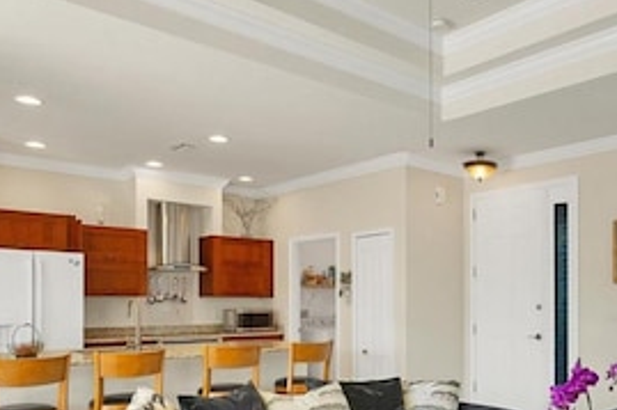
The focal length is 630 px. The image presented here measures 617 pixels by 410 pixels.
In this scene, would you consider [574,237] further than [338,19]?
Yes

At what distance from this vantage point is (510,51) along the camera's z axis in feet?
13.7

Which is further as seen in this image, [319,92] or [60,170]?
[60,170]

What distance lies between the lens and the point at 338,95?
455 cm

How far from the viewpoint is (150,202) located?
752cm

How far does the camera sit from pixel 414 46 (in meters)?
4.46

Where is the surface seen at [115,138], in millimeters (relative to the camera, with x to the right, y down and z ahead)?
(-1605, -533, 6149)

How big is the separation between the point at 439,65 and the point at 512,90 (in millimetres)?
573

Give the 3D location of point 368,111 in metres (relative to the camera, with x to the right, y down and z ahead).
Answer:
(0.49, -0.69, 4.90)

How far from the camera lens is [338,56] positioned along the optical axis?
4316 mm

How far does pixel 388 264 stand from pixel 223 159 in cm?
199

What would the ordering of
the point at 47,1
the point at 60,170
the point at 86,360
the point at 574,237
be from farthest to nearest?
1. the point at 60,170
2. the point at 574,237
3. the point at 86,360
4. the point at 47,1

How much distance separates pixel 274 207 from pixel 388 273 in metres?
2.42

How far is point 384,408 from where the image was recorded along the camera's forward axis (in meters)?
3.25

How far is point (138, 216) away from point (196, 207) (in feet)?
2.49

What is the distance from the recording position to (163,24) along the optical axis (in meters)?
3.74

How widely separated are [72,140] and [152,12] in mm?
2929

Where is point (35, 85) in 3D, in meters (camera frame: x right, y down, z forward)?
(-1.73, -0.74, 4.79)

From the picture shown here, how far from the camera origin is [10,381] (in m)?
3.83

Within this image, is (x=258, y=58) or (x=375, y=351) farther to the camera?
(x=375, y=351)

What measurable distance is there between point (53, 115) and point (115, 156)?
4.67ft

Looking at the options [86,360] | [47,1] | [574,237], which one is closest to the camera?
[47,1]

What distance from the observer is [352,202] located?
6.89m
